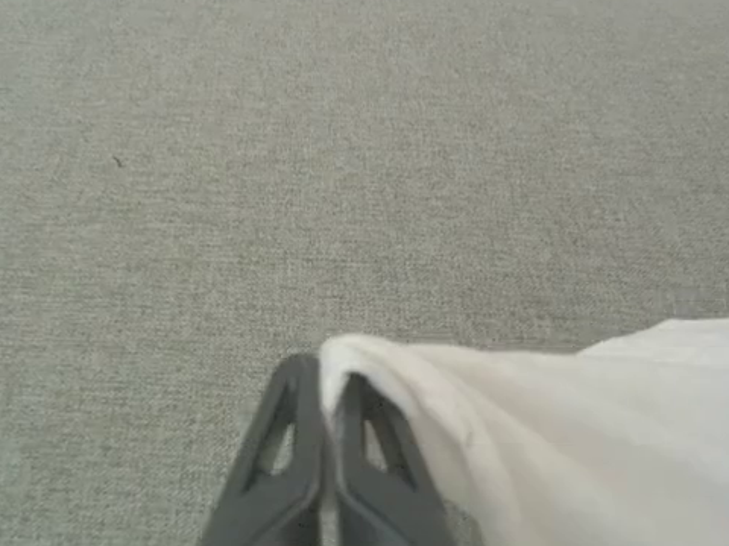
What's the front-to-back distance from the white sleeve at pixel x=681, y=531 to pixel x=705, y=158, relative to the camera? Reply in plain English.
The range offset of pixel x=705, y=158 beyond the white sleeve at pixel x=681, y=531 is 110 millimeters.
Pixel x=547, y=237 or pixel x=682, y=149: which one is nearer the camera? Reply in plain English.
Between pixel x=682, y=149 and pixel x=547, y=237, the nearer to the camera turns out to be pixel x=547, y=237.
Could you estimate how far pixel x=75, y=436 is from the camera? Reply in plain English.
The image puts pixel x=75, y=436 at a depth of 161 millimeters.
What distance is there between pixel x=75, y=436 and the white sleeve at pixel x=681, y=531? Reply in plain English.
distance from pixel x=75, y=436 to the white sleeve at pixel x=681, y=531 is roughly 122 millimeters
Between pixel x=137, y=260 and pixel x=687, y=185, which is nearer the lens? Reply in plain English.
When pixel x=687, y=185 and pixel x=137, y=260 are compared by distance to the camera, the closer is pixel x=137, y=260.
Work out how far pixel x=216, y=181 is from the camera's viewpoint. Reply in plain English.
The z-distance from the camera to pixel x=216, y=181 is 219 millimeters.
